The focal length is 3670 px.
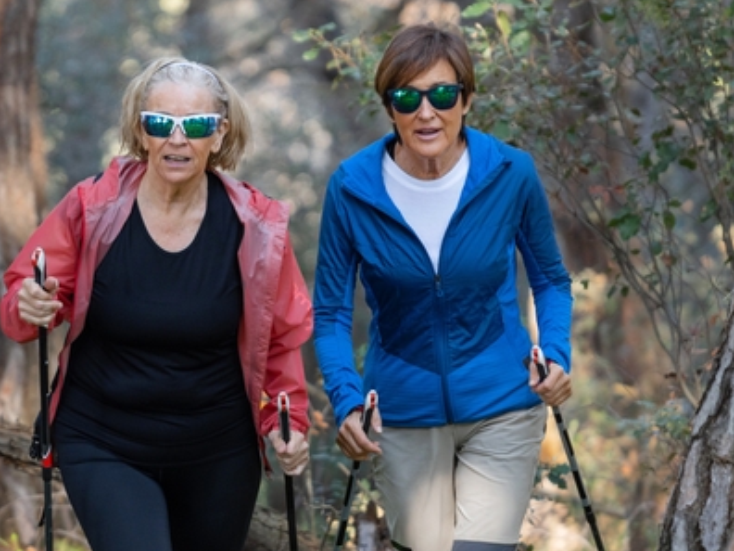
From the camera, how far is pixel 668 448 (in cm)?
1806

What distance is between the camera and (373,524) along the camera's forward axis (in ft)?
60.3

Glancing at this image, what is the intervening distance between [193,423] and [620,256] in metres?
6.65

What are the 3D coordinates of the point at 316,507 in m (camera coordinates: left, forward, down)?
(0.25, 17.97, 1.13)

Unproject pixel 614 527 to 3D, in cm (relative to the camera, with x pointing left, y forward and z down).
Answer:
(-159, 2373, 162)

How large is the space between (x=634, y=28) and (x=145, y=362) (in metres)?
6.63

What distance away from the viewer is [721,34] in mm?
16435

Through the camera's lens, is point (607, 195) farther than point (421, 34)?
Yes

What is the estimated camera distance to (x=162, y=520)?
10604mm

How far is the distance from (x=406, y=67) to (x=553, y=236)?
0.96 meters

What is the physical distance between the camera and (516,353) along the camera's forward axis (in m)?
11.4

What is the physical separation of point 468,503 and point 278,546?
567cm

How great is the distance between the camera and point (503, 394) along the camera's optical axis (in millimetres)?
11294

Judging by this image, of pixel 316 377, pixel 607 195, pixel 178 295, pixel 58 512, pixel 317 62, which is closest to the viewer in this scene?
pixel 178 295

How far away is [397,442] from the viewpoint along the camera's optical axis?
11.5m

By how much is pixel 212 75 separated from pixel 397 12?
21.9 meters

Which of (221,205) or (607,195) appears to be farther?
(607,195)

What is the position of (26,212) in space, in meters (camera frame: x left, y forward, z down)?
(2.08, 22.39, -0.39)

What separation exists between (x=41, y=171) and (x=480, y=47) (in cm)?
620

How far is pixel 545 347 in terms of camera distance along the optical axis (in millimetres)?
11452

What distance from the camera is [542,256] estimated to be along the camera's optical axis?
1166 centimetres

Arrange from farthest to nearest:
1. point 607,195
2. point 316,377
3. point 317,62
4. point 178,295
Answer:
point 317,62 > point 316,377 > point 607,195 > point 178,295

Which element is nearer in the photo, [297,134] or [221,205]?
[221,205]
